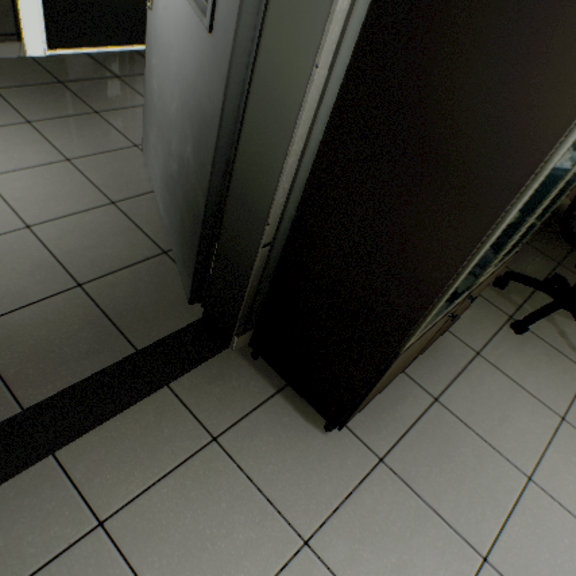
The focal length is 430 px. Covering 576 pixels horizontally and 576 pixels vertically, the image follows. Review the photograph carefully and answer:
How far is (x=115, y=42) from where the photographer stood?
13.3ft

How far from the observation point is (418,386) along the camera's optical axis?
7.09 feet

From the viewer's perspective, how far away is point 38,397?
1.53 meters

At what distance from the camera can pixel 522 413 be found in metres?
2.24

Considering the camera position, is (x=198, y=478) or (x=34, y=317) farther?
(x=34, y=317)

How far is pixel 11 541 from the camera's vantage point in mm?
1177

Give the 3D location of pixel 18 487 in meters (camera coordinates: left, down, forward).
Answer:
(0.90, 0.66, 1.29)

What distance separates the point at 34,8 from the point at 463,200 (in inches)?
151

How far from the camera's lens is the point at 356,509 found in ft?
5.25

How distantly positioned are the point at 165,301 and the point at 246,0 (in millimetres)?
1263

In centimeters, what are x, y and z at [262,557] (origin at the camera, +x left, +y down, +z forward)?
(9, 92, 137)

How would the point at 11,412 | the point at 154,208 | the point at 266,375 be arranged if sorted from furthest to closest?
the point at 154,208, the point at 266,375, the point at 11,412

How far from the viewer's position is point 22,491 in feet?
4.21

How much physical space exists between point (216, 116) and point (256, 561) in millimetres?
1511

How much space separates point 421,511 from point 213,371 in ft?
3.33

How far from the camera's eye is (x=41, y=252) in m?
2.06

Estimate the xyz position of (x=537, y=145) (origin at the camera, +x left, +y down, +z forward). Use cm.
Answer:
(-50, -28, 98)

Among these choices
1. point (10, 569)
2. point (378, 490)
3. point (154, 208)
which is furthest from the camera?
point (154, 208)

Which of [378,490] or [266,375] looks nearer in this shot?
[378,490]

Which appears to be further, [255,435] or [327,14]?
[255,435]

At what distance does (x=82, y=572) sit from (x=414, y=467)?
1.32 metres

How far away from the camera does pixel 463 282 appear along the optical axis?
1.37 metres

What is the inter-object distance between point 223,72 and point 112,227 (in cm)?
125
